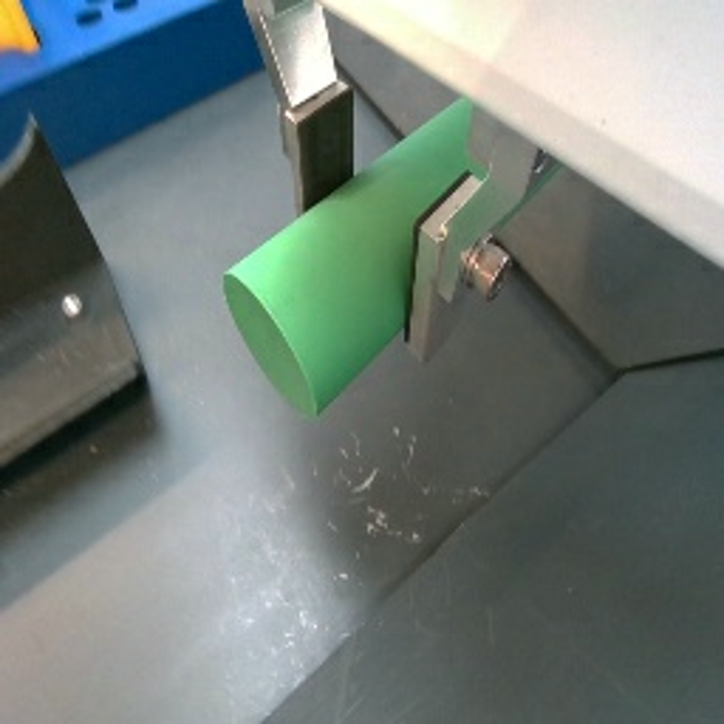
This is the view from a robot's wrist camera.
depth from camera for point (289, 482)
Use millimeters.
Approx. 213 mm
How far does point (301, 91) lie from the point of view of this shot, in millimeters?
Approx. 125 mm
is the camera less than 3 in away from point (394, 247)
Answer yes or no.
No
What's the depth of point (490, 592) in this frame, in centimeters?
Approx. 15.9 cm
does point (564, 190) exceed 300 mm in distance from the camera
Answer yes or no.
No
